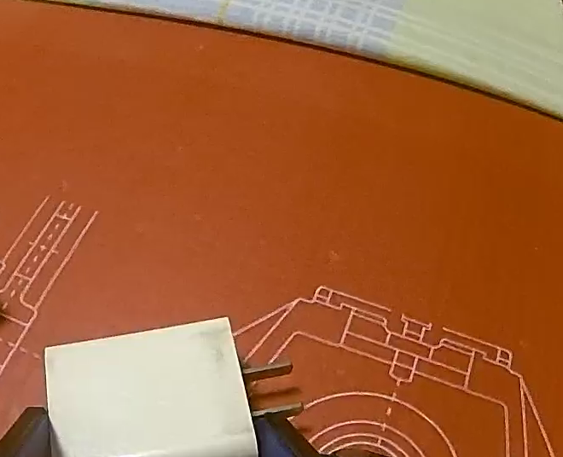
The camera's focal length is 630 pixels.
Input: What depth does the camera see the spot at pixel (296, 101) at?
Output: Approx. 256 millimetres
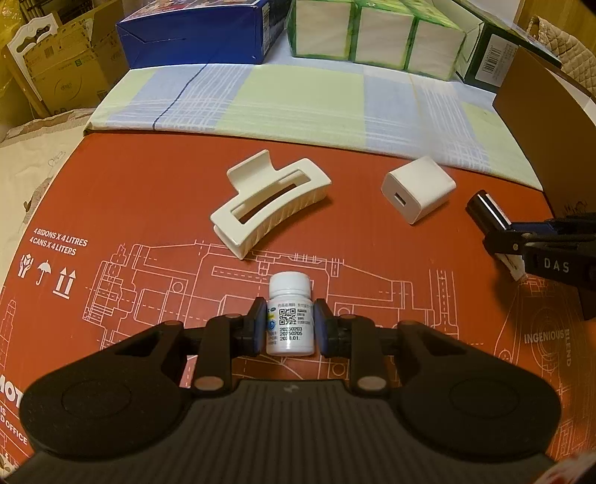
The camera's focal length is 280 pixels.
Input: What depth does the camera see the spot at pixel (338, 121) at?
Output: Approx. 263 millimetres
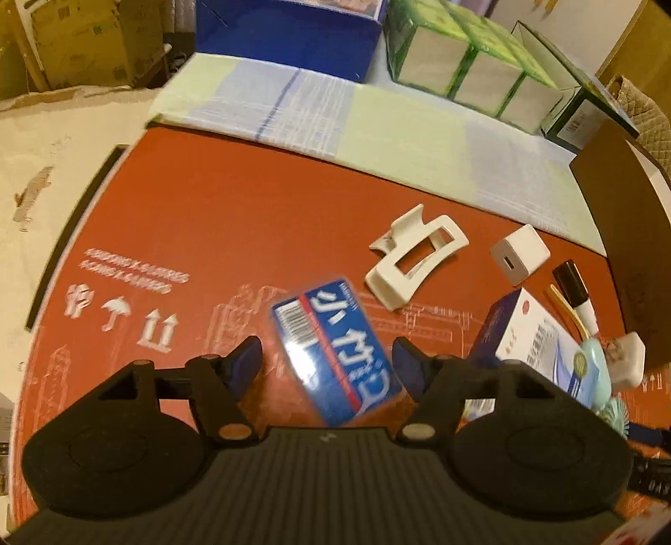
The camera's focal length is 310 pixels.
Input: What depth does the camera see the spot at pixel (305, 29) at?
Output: Approx. 281 millimetres
